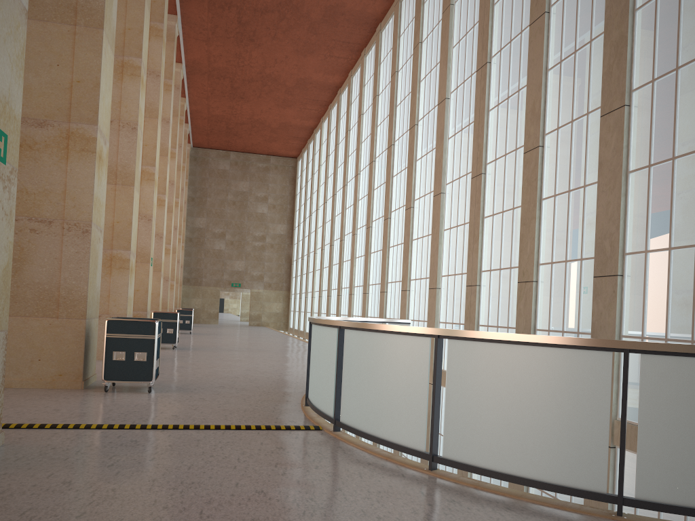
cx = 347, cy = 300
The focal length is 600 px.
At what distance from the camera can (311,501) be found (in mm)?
6007

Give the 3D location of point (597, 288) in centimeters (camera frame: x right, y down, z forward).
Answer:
(536, -24, 1287)

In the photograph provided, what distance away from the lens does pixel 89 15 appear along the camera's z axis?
12753 mm

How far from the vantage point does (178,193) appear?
147 feet

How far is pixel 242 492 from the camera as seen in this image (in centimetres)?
620

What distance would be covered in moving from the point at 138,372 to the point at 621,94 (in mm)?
11571

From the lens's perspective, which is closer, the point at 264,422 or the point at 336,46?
the point at 264,422

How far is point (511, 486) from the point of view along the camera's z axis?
52.3 feet

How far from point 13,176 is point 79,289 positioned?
17.8 feet

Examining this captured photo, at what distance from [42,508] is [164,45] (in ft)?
83.8

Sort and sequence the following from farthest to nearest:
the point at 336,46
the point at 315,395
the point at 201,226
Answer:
the point at 201,226 > the point at 336,46 > the point at 315,395

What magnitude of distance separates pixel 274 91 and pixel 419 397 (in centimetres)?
3909

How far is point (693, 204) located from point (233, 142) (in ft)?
166

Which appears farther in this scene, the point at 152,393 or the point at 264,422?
the point at 152,393

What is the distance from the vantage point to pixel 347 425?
9055 millimetres

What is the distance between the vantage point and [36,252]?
12509mm

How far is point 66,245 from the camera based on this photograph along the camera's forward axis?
12.6 m

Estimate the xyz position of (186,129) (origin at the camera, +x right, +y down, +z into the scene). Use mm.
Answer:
(-13818, -14634, 51487)

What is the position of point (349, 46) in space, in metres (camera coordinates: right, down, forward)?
(0.14, -14.74, 34.92)

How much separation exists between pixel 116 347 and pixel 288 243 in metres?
49.3

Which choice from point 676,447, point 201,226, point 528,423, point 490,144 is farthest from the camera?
point 201,226

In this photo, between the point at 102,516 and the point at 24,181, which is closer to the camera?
the point at 102,516

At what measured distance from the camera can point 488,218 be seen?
18.5 metres
